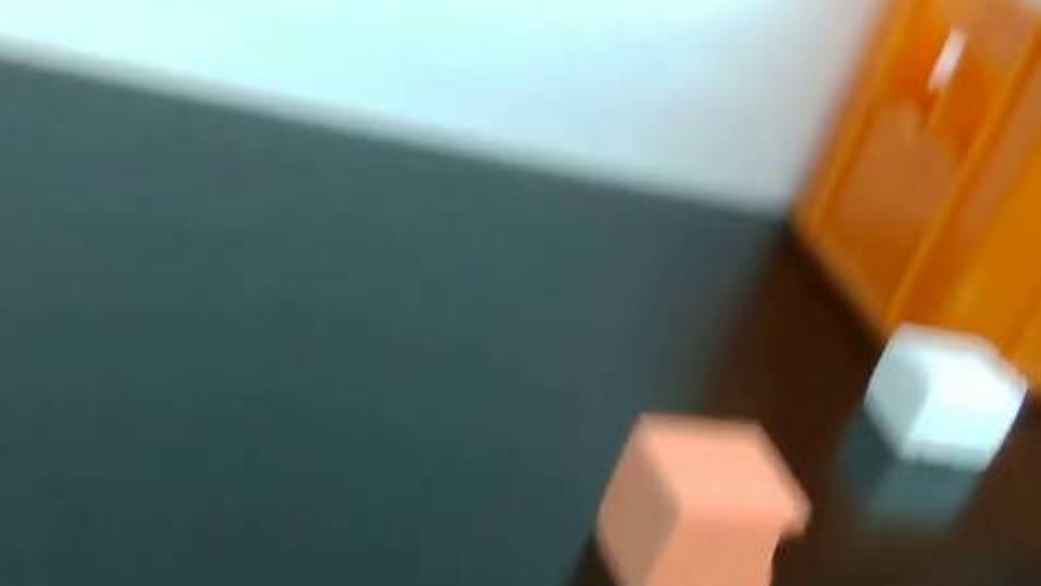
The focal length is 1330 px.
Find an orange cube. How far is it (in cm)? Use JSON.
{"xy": [695, 516], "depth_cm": 33.3}
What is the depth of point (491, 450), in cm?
40.0
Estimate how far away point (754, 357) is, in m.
0.495
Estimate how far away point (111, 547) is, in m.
0.322
